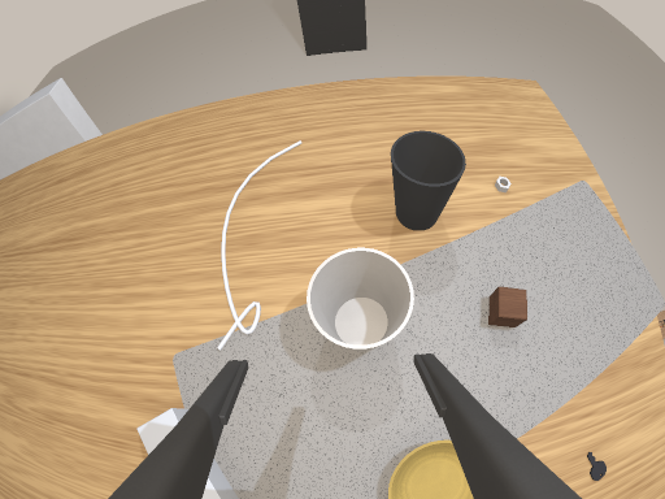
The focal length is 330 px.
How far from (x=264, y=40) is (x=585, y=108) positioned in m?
2.566

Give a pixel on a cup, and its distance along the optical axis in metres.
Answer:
(360, 298), 0.351 metres

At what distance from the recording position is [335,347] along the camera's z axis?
33.3 centimetres

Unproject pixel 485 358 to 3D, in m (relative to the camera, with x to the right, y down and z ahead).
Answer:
(0.162, 0.115, 0.309)

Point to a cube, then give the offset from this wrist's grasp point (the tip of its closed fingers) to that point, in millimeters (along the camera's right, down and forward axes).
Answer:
[508, 307], offset (180, 8, 159)

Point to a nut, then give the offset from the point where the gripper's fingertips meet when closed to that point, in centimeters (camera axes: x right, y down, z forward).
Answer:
(504, 182), offset (23.9, -14.3, 26.5)

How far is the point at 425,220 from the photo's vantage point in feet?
1.181

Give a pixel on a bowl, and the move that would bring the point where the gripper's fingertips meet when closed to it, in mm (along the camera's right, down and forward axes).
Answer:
[430, 474], offset (96, 169, 117)

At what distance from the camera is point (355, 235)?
39.3 centimetres

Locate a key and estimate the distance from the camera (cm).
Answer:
(596,468), 22.3 cm

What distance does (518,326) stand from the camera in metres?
0.319

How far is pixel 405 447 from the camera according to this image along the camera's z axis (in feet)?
0.909

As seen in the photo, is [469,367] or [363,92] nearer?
[469,367]

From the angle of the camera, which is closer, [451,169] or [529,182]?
[451,169]

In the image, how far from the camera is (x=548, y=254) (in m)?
0.355

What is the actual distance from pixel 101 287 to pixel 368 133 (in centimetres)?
45.9

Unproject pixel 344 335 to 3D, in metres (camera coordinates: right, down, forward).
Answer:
(0.013, 0.090, 0.334)

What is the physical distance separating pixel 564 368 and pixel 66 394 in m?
0.637

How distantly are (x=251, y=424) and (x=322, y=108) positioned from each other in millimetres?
470

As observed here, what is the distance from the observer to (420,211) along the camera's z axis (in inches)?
13.43

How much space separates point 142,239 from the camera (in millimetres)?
424
